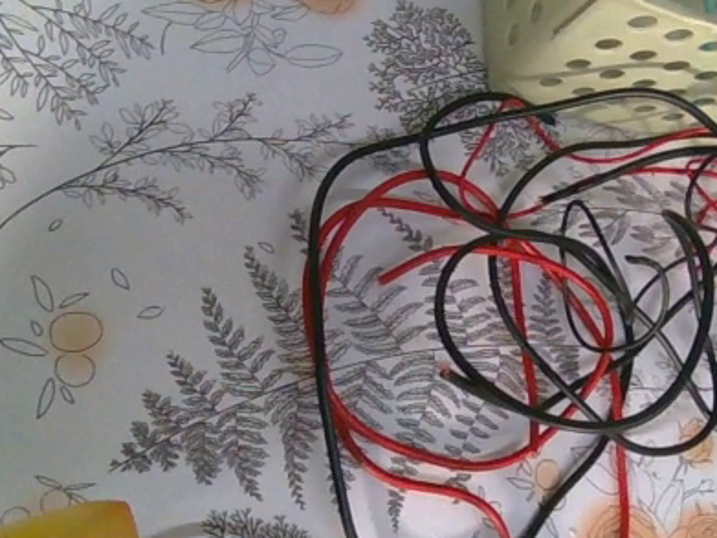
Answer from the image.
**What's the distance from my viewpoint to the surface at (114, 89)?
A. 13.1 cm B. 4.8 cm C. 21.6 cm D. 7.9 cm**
C

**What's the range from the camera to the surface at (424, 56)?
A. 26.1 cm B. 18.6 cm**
A

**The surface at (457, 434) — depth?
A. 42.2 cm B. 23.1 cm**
B

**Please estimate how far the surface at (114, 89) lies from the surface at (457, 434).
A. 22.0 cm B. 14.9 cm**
B

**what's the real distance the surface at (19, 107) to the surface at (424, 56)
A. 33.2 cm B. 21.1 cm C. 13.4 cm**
C

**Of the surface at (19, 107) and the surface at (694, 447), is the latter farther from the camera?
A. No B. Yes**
B

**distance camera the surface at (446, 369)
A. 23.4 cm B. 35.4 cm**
A

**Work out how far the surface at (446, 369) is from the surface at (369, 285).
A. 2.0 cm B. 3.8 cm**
B

